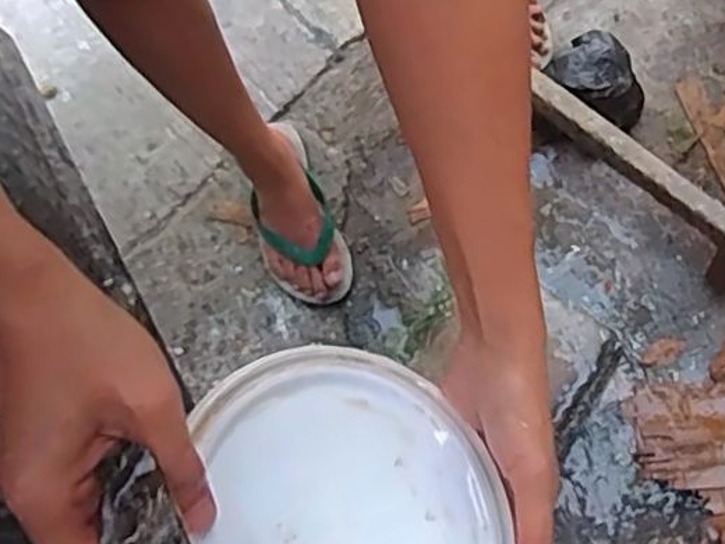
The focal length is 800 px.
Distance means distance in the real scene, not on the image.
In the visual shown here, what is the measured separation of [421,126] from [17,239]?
6.60 inches

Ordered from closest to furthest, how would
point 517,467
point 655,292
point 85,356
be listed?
point 85,356 < point 517,467 < point 655,292

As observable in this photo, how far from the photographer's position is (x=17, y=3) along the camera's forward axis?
126.0cm

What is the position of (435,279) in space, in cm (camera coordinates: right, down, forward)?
(10.5, 1.0, 108.8)

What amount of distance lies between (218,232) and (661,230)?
593mm

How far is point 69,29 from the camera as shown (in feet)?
4.108

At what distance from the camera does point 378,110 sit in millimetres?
1151

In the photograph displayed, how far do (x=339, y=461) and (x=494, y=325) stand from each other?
101mm

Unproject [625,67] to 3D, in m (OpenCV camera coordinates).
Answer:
(0.346, -0.269, 1.000)

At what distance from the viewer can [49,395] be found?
0.334 meters

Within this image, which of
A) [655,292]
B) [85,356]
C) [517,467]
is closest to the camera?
[85,356]

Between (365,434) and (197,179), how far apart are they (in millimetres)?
786

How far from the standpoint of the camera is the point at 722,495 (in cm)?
89.0

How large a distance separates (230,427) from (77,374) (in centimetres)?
8.1

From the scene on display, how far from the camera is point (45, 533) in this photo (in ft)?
1.090

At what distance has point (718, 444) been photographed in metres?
0.912

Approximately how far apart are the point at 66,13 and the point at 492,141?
1.073 metres

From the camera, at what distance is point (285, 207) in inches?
41.73

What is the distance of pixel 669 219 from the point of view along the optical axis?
1024 millimetres

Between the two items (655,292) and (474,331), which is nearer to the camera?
(474,331)

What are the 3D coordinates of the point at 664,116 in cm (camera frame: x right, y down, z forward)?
(42.4, -21.9, 105.9)

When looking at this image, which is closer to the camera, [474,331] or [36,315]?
[36,315]
